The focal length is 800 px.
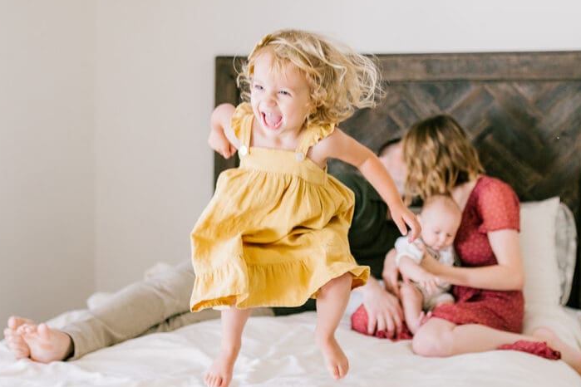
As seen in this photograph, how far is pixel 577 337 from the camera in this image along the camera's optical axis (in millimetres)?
2422

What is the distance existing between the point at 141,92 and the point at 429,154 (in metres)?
1.46

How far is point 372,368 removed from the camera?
6.65 feet

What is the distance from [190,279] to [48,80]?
3.80ft

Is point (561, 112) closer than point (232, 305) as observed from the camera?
No

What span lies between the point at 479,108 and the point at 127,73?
58.2 inches

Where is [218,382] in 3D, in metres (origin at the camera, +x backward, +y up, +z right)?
(-1.39, -0.33, -0.13)

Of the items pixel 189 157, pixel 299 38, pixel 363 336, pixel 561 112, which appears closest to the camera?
pixel 299 38

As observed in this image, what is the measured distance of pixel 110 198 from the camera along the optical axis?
3451mm

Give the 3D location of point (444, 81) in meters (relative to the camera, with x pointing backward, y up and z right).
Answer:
(-2.89, 0.41, 0.56)

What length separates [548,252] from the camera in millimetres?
2595

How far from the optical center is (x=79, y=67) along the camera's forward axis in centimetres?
333

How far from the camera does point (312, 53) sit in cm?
127

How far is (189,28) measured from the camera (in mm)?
3253

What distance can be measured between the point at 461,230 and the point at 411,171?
0.24m

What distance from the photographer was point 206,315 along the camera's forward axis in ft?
8.32

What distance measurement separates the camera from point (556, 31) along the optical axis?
109 inches

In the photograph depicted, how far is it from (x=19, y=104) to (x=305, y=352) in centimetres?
155

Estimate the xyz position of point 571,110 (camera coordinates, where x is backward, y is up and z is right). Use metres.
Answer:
(-2.74, 0.29, 0.97)

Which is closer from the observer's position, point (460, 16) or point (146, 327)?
point (146, 327)

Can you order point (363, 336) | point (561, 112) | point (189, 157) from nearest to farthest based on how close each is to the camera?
1. point (363, 336)
2. point (561, 112)
3. point (189, 157)

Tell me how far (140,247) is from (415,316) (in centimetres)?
149

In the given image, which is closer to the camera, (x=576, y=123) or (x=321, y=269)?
(x=321, y=269)
